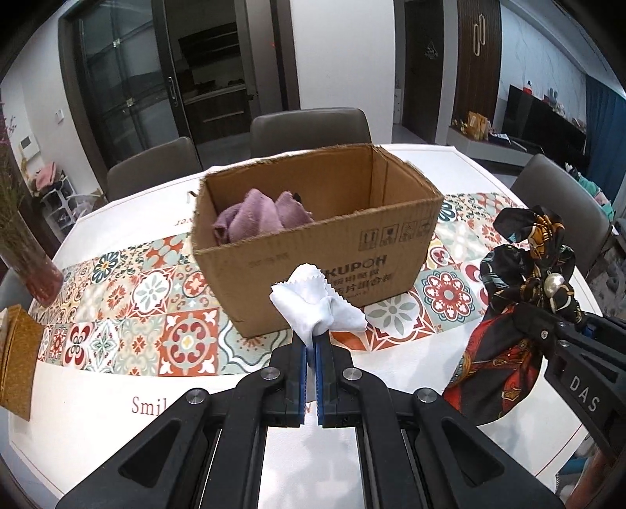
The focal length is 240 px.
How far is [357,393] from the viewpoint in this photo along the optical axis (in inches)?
2.67

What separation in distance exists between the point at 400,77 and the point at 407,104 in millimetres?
467

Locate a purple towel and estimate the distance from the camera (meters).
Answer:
[258, 219], 0.272 meters

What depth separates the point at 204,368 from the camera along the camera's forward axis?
0.856 feet

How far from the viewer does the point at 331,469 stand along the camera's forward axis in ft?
0.59

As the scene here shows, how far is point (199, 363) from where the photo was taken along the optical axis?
0.27 m

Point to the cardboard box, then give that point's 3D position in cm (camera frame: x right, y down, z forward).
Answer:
[324,250], at (1.2, -1.3, 20.2)

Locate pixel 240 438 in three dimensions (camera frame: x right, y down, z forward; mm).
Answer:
(-17, 42, 46)

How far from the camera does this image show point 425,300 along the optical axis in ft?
0.99

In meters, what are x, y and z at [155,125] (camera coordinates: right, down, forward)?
(-1.051, -0.960, 1.173)

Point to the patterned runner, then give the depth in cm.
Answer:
(129, 313), 31.9 cm

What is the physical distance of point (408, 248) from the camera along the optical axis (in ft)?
0.77

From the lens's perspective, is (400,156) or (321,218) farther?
(400,156)

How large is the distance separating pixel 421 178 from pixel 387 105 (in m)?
1.42

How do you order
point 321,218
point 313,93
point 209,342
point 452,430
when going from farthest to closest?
point 313,93 → point 321,218 → point 209,342 → point 452,430

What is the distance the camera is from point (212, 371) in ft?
0.85

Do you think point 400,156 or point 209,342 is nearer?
point 209,342

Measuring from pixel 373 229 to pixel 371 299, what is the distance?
0.12 meters

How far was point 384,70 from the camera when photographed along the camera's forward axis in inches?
40.97

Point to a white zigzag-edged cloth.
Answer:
[317,305]

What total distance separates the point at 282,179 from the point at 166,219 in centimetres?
36.0
